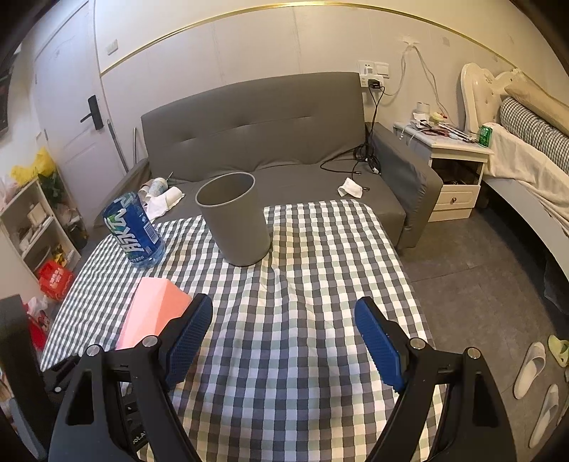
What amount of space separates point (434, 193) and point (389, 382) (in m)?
0.696

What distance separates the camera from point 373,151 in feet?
2.935

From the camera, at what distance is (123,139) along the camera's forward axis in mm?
1004

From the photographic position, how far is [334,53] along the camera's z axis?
2.529 feet

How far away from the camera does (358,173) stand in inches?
34.09

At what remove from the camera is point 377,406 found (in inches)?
5.20

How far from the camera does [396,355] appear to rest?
6.2 centimetres

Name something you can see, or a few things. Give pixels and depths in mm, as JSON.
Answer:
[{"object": "grey cup", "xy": [235, 220], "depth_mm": 225}]

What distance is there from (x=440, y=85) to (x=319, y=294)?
4.614 feet

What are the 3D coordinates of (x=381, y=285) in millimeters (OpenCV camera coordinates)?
(109, 53, 228)

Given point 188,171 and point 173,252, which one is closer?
point 173,252

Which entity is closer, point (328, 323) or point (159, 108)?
point (328, 323)

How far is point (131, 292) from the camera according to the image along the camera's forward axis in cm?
26.3

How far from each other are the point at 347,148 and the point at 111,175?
5.064 ft

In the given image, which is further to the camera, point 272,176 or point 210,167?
point 210,167

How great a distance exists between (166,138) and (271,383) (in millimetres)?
1182

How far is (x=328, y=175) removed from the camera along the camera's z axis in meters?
0.880

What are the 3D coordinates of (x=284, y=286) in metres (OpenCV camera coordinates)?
(0.000, 0.053, 0.241)
